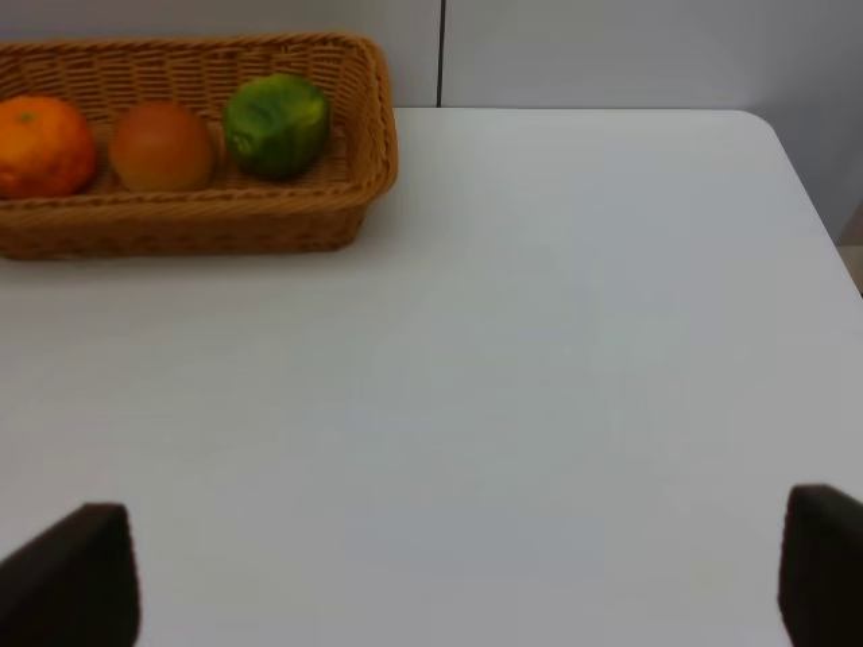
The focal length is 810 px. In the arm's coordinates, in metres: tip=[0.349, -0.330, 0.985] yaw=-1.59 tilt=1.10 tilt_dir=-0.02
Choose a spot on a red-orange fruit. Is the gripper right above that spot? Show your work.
Red-orange fruit: pixel (163, 147)
Going straight down, the gripper lands: below the picture
Offset right in the picture ≈ -0.165 m
Offset up in the picture ≈ 0.362 m
Picture right, in the arm's axes = (cos(yaw), sin(yaw)) = (cos(-1.59), sin(-1.59)) = (-0.019, -1.000)
Picture up, in the arm's axes = (-sin(yaw), cos(yaw)) = (1.000, -0.019)
Move = offset right * picture right + offset up * picture up = -0.165 * (-0.019, -1.000) + 0.362 * (1.000, -0.019) = (0.365, 0.158) m
New position = tip + move = (0.349, -0.330) + (0.365, 0.158) = (0.714, -0.172) m
Distance to move = sqrt(0.365^2 + 0.158^2) = 0.398 m
Lined up (within 0.02 m)? 0.398 >= 0.02, so no
